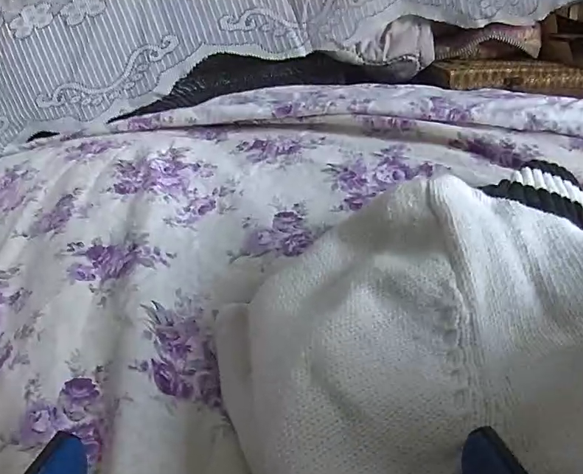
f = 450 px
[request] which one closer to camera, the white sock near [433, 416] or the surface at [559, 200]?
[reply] Of the white sock near [433, 416] and the surface at [559, 200], the lower depth value goes to the white sock near [433, 416].
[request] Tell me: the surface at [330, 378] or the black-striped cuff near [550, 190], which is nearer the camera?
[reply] Between the surface at [330, 378] and the black-striped cuff near [550, 190], the one that comes first in depth is the surface at [330, 378].
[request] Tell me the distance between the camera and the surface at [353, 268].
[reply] The photo places the surface at [353, 268] at a depth of 17.0cm.
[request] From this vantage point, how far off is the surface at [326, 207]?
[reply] The photo places the surface at [326, 207] at a depth of 27.5cm.
